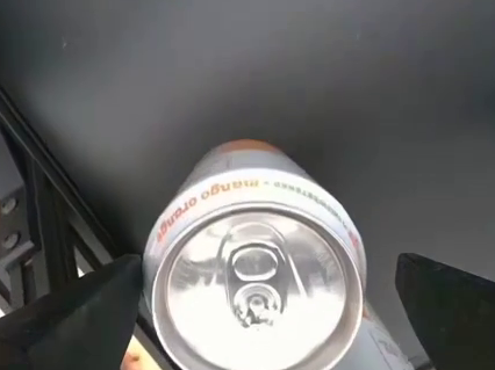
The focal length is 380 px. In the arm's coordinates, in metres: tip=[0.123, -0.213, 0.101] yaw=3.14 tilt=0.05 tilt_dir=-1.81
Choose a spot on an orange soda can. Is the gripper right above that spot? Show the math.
Orange soda can: pixel (255, 297)
Where the gripper would land: (269, 271)
Error right in the picture ≈ -0.005 m
Error up in the picture ≈ -0.001 m
Picture right, in the arm's axes = (cos(yaw), sin(yaw)) = (cos(3.14), sin(3.14)) = (-1.000, 0.002)
Picture up, in the arm's axes = (-sin(yaw), cos(yaw)) = (-0.002, -1.000)
Move = error right × picture right + error up × picture up = -0.005 × (-1.000, 0.002) + (-0.001) × (-0.002, -1.000) = (0.005, 0.001) m
Goal = tip + move = (0.123, -0.213) + (0.005, 0.001) = (0.128, -0.212) m
Length of the move = √(0.005² + 0.001²) = 0.005 m
Lined up (within 0.02 m)? 0.005 < 0.02, so yes
